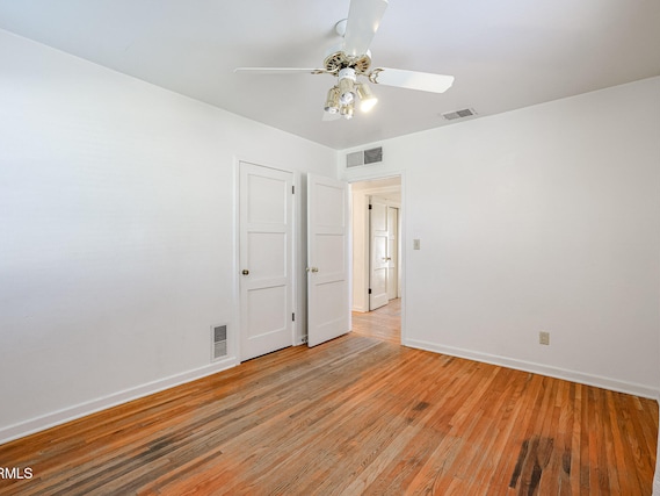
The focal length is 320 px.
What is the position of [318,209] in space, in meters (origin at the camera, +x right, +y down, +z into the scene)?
(-0.15, -0.47, 3.84)

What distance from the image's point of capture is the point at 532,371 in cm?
303

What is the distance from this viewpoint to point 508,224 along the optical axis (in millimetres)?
3160

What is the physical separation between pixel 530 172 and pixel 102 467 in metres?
3.92

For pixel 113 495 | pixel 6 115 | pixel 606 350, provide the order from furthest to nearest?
1. pixel 606 350
2. pixel 6 115
3. pixel 113 495

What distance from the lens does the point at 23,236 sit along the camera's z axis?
1935 mm

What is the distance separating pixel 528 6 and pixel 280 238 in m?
2.73

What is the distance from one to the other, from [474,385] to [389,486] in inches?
59.6

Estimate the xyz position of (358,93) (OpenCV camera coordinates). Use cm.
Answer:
(16, -89, 183)

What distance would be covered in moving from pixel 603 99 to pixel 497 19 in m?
1.60

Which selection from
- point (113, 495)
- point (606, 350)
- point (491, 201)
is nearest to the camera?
point (113, 495)

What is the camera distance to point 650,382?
2554 mm

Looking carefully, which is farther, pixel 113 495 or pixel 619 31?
pixel 619 31

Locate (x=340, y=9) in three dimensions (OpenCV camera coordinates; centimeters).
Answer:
(5, -128, 170)

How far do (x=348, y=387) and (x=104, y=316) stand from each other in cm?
197

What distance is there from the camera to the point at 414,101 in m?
2.87

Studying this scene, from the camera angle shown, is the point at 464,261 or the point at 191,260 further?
the point at 464,261

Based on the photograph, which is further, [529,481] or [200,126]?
[200,126]

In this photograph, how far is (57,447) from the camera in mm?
1844

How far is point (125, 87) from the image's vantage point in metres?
2.37

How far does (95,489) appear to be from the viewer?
154cm

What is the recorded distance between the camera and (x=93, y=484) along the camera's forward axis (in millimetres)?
1571

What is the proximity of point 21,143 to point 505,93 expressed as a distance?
3589 millimetres
